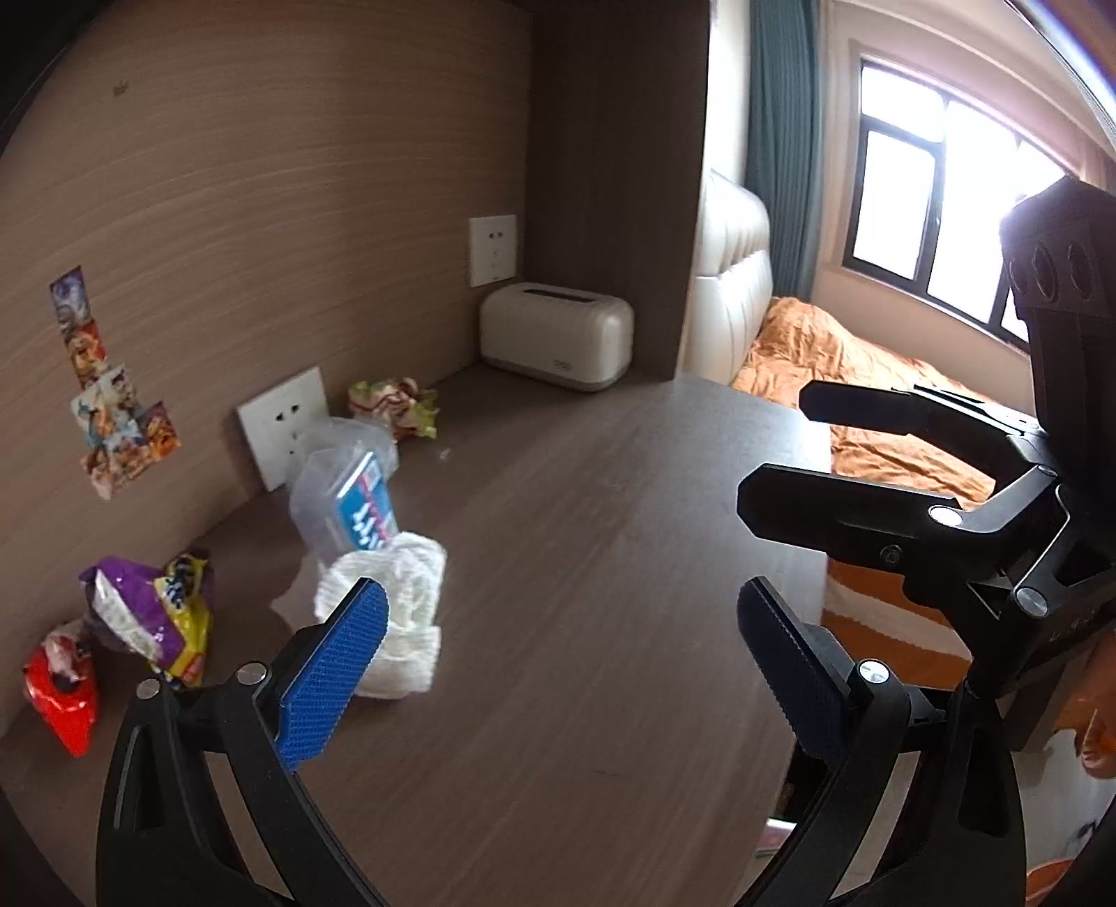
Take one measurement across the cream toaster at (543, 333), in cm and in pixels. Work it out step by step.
Physical span ≈ 18.5 cm
Edge pixels: (479, 322), (632, 350)
Apparent span = √((632 − 479)² + (350 − 322)²) = 156 px
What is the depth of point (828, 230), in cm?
177.2
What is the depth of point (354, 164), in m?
0.274
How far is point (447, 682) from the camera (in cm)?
20.9
